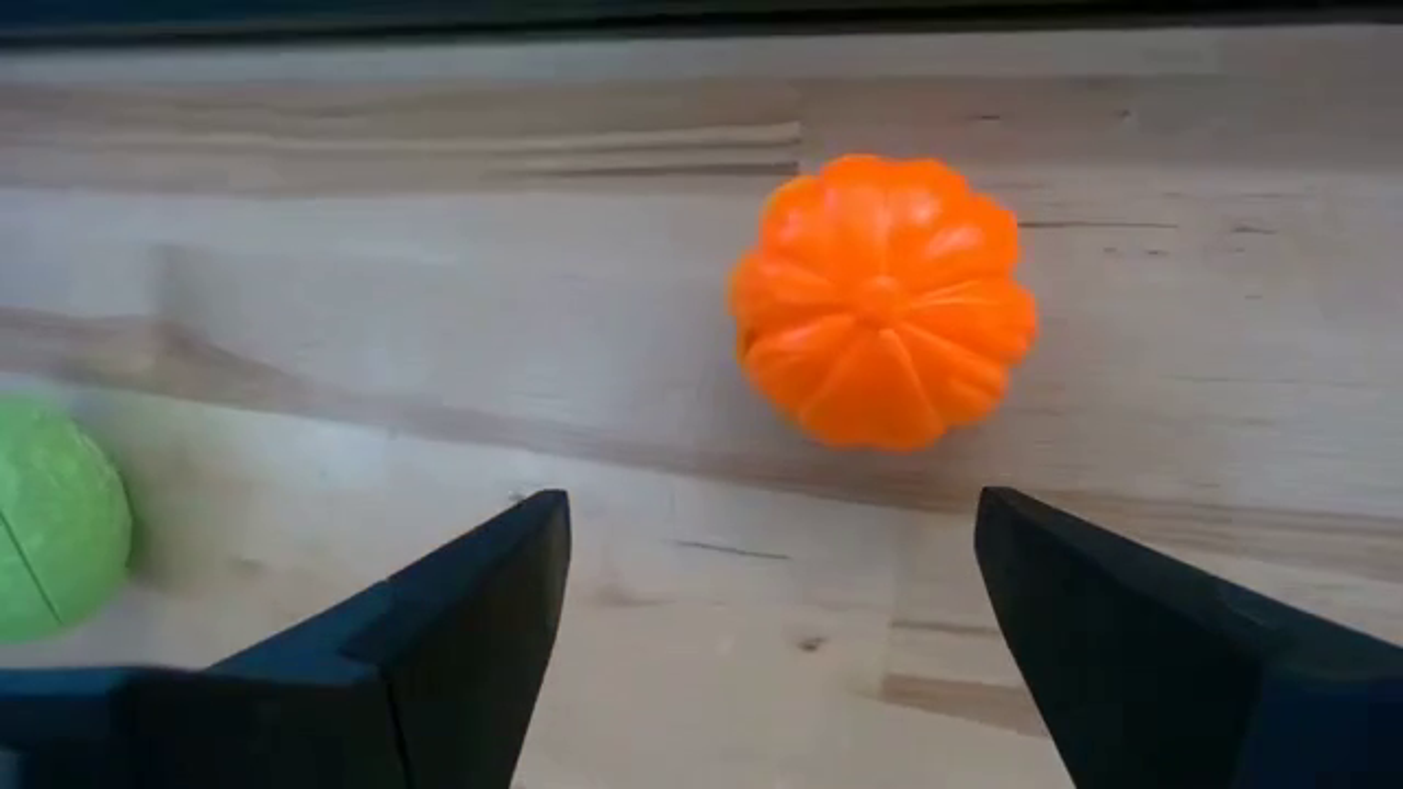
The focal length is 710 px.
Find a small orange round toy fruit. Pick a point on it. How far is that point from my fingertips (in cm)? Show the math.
Where the fingertips would meet: at (783, 520), depth ≈ 10.9 cm
Small orange round toy fruit: at (884, 314), depth ≈ 11.1 cm
Ahead = object depth − fingertip depth = 11.1 − 10.9 = 0.2 cm
Right of the fingertips ≈ 1.6 cm
Down from the fingertips ≈ -3.2 cm
Straight-line distance = √(ahead² + right² + down²) = √(0.2² + 1.6² + (-3.2)²) = 3.6 cm
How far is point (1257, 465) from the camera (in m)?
0.133
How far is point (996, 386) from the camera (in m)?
0.116
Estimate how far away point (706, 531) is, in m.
0.164
